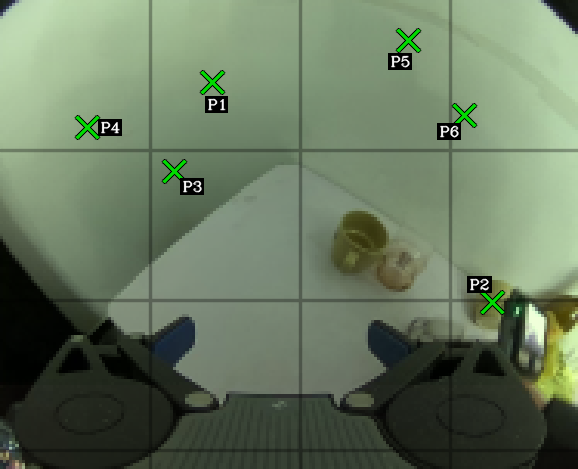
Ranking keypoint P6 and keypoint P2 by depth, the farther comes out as keypoint P2.
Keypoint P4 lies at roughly forty-seven centimetres from the camera.
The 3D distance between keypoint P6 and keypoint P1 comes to fifty-four centimetres.
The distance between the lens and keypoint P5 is twenty-nine centimetres.
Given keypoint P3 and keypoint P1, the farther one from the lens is keypoint P3.
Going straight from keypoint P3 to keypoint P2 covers eighty-two centimetres.
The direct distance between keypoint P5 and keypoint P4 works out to sixty-nine centimetres.
